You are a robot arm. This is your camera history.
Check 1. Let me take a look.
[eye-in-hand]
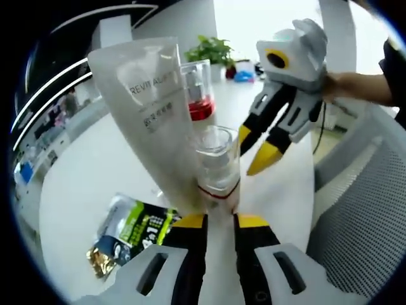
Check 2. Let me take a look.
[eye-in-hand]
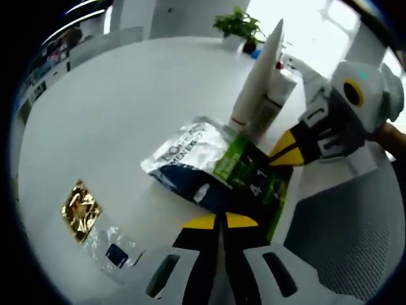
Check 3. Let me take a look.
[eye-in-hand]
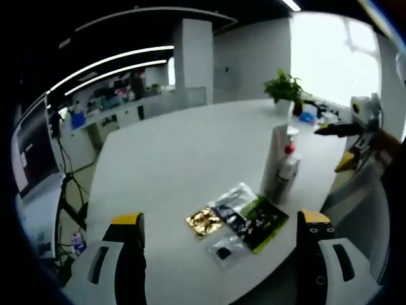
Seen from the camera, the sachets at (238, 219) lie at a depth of 263 millimeters.
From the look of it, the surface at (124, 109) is 1763 millimeters from the camera.
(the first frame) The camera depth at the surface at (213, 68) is 753 millimeters.
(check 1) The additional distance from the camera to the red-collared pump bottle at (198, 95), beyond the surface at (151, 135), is 33 millimeters.
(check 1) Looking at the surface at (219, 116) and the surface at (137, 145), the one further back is the surface at (219, 116).
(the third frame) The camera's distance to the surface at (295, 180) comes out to 352 millimeters.
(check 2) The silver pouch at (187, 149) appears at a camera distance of 149 millimeters.
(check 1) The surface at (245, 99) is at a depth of 470 millimeters.
